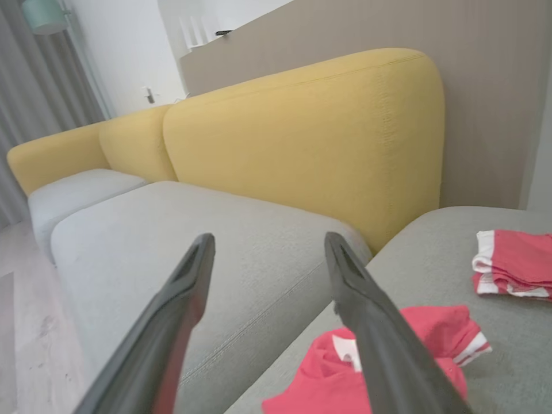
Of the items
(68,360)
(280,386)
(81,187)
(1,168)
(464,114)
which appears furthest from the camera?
(1,168)

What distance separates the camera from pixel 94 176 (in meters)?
1.766

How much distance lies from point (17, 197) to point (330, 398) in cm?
335.5

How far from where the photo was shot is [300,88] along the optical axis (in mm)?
696

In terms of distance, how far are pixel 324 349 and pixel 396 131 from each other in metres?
0.477

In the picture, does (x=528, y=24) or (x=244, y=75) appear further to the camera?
(x=244, y=75)

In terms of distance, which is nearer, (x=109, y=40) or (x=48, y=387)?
(x=48, y=387)

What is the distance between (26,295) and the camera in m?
1.267

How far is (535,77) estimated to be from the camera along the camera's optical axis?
608 mm

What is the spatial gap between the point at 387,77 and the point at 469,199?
1.497ft

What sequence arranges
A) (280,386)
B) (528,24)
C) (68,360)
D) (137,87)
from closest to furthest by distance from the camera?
(280,386)
(528,24)
(68,360)
(137,87)

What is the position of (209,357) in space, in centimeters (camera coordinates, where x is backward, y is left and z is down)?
(-39.4, 9.6, 21.9)

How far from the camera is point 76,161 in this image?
209.4cm

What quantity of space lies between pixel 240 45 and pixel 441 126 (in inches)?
34.20

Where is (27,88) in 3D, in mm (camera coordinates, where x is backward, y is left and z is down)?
(-2442, 2254, -1083)

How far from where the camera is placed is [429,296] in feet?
1.168

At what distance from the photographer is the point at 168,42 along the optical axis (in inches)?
59.02

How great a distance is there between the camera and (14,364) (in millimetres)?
872

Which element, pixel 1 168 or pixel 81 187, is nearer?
pixel 81 187

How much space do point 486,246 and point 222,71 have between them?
1.281 m

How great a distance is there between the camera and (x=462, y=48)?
68.1 cm

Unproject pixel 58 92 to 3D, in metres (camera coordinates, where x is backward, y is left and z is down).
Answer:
(-2.614, 2.077, -1.103)

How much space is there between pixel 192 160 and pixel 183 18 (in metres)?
0.875
